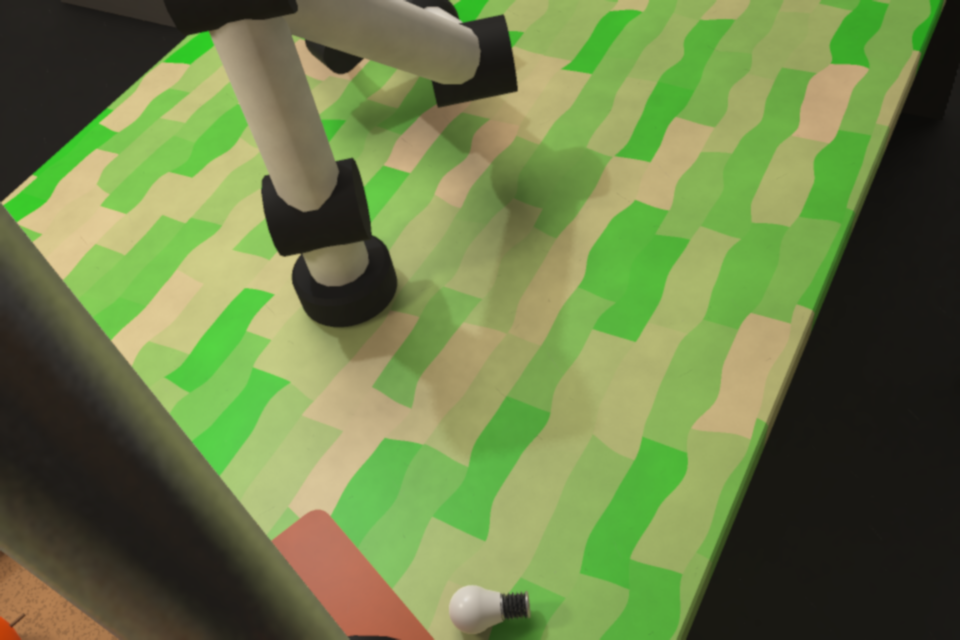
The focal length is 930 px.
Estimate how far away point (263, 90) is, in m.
0.593
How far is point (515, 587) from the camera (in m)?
0.596
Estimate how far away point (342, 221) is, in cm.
68.0
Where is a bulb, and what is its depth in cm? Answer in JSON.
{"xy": [485, 608], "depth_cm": 56.4}
